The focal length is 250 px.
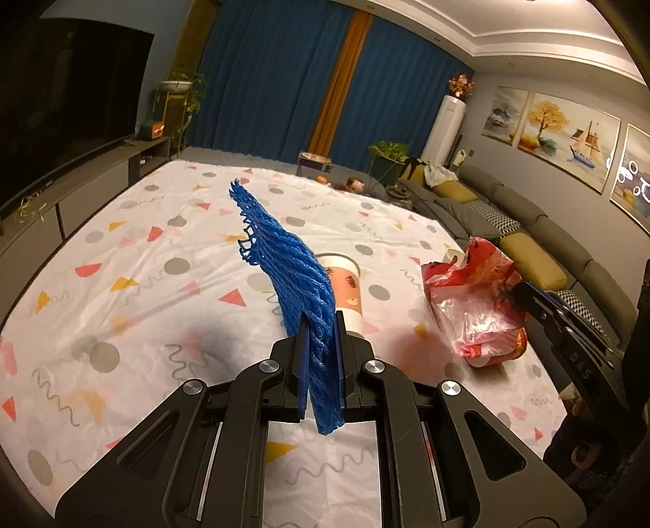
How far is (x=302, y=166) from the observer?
1.701 metres

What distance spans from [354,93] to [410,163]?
116.3 cm

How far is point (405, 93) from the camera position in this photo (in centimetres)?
264.1

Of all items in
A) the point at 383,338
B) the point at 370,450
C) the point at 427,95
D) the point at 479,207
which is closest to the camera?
the point at 370,450

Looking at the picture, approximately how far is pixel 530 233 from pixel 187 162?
2393mm

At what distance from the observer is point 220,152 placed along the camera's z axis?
2790 millimetres

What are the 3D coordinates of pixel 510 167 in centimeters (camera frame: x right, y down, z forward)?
(208.1, -100.4, 200.9)

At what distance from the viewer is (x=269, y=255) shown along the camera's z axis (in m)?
0.134

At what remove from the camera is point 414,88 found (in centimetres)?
259.9

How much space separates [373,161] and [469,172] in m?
1.856

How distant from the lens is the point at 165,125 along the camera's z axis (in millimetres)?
1634

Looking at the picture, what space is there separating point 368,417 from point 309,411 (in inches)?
5.09

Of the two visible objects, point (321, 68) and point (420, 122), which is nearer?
point (321, 68)

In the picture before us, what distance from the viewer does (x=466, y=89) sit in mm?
2356

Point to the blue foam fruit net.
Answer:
(293, 280)

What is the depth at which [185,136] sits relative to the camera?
261.3cm

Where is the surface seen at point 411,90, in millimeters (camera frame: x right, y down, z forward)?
(1209, -2271, 2619)

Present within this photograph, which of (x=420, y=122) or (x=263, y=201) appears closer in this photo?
(x=263, y=201)
